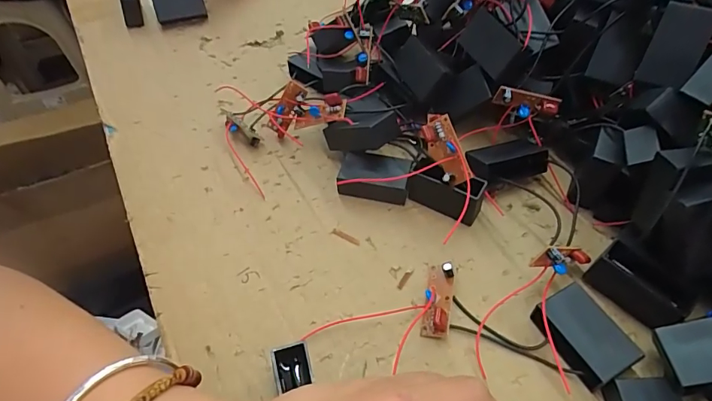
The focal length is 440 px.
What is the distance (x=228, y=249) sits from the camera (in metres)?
0.288

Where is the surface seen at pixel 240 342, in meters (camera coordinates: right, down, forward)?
(-0.064, 0.079, 0.249)

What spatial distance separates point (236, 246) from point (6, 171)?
1137 millimetres

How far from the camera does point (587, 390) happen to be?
0.734 ft

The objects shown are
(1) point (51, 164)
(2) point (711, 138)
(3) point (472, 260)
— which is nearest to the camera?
(2) point (711, 138)

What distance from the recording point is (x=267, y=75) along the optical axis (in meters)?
0.401

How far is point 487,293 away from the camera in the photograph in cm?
26.0

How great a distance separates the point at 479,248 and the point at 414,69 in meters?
0.146

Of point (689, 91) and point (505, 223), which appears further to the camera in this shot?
point (505, 223)

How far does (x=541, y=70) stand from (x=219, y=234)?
25.0cm

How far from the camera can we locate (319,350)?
0.244 metres

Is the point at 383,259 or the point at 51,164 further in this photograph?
the point at 51,164

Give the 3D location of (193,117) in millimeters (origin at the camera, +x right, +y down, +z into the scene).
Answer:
(-134, -68, 369)

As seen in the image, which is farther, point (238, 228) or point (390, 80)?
point (390, 80)

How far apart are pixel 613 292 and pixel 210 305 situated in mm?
234

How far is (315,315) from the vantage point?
25.8 centimetres

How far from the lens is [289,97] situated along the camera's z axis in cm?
33.1

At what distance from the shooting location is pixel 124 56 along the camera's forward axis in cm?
43.7

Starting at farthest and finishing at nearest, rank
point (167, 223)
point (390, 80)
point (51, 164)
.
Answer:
1. point (51, 164)
2. point (390, 80)
3. point (167, 223)

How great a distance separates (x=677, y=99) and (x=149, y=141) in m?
0.361

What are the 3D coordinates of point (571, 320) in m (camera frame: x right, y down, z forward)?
(0.113, 0.063, 0.229)

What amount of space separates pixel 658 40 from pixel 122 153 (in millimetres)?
379

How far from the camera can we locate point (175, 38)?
448 mm
